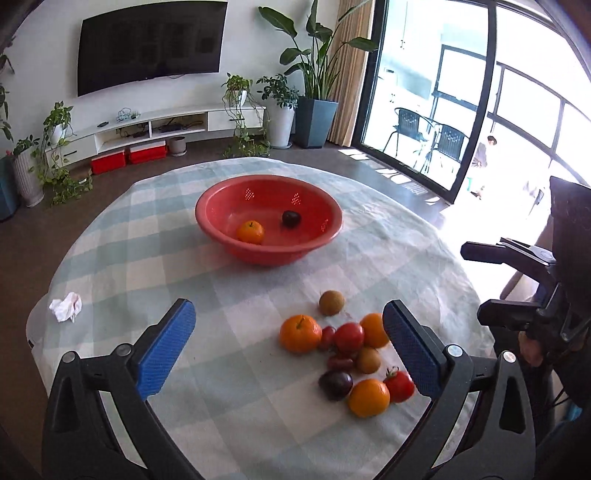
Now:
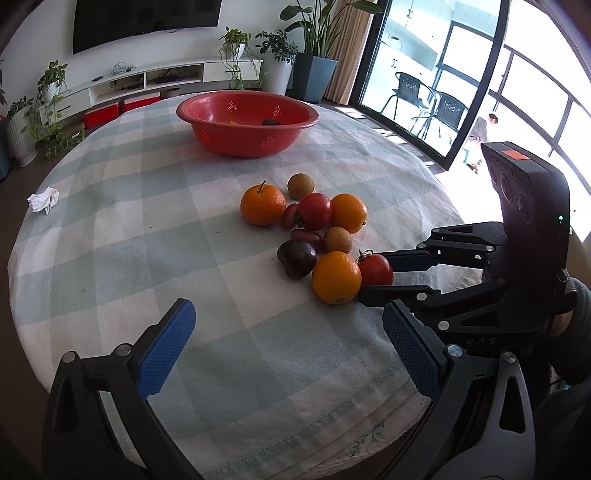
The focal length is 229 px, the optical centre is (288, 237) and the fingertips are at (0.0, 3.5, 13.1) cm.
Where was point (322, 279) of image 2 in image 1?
[358, 404]
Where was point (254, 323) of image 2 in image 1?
[304, 439]
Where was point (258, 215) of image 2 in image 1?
[298, 347]
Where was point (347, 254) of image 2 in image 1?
[377, 378]
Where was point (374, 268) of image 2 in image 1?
[399, 384]
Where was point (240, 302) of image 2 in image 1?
[290, 425]
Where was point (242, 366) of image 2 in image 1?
[297, 470]
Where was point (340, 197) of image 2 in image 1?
[370, 318]
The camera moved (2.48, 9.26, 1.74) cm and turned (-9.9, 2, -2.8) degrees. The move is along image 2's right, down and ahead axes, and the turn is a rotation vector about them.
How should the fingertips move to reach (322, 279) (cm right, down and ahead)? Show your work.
In image 1: (358, 404)
Lens distortion: too large to triangulate
Depth ≈ 16.8 cm
Right of the camera = (x - centre x) · depth / focal length = (322 - 288) · 16.8 / 229 = 2.5 cm
Down from the camera = (y - centre y) · depth / focal length = (279 - 237) · 16.8 / 229 = 3.1 cm
From the fingertips = (right, down, depth) - fingertips = (2.5, 3.1, 16.8) - (0.0, 3.5, 13.1) = (2.5, -0.4, 3.7) cm
Would closing now pinch that exact spot? no
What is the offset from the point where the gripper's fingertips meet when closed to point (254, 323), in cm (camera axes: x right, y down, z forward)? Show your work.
In image 1: (304, 439)
Lens distortion: too large to triangulate
Depth ≈ 15.6 cm
Right of the camera ≈ -2.5 cm
Down from the camera ≈ 6.2 cm
From the fingertips = (right, down, depth) - fingertips = (-2.5, 6.2, 15.6) - (0.0, 3.5, 13.1) = (-2.5, 2.7, 2.5) cm
Would closing now pinch that exact spot? no
